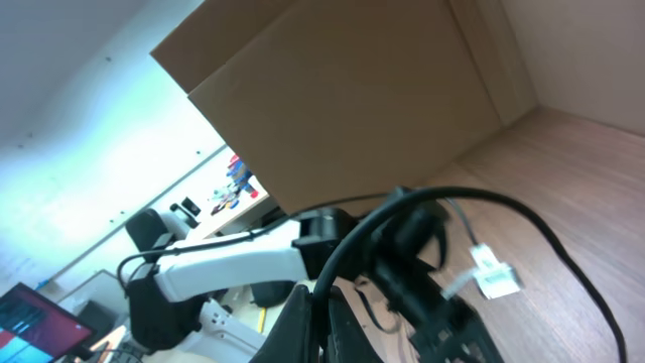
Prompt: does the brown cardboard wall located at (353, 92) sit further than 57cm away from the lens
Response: yes

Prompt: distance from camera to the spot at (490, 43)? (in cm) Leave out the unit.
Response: 82.9

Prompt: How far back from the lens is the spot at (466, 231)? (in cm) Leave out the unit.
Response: 73.7

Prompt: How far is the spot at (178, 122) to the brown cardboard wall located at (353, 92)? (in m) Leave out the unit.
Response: 1.842

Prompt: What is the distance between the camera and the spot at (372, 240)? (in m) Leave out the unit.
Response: 0.378

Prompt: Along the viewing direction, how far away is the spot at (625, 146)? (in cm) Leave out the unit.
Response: 65.2

